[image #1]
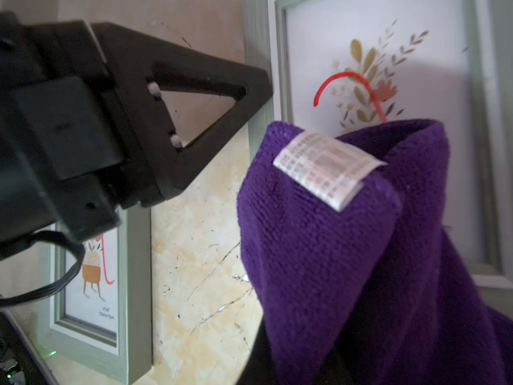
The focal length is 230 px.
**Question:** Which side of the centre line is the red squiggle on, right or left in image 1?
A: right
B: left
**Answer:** A: right

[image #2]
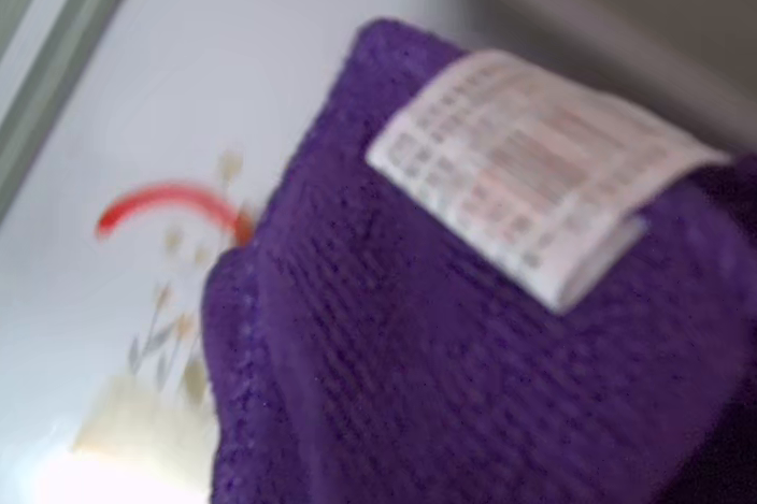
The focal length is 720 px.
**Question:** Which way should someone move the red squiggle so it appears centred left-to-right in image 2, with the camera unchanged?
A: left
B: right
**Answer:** B: right

